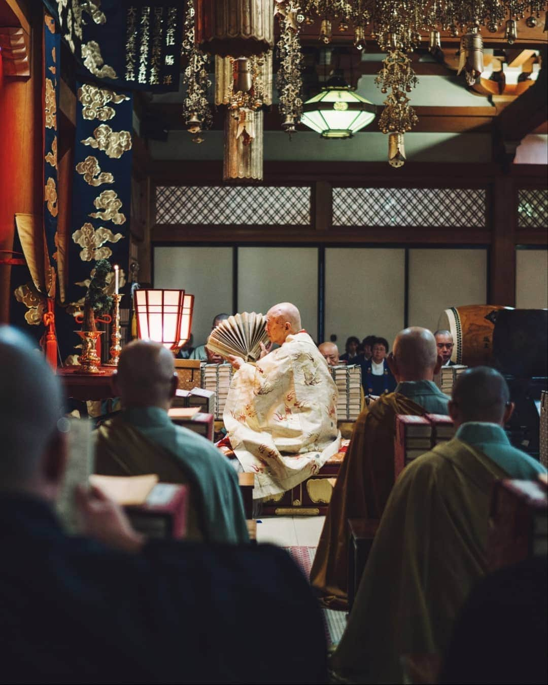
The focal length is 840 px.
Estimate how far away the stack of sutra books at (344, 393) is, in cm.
544.5
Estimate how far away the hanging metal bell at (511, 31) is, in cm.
419.1
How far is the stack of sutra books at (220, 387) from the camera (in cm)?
554.7
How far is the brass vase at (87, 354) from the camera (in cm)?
469.1
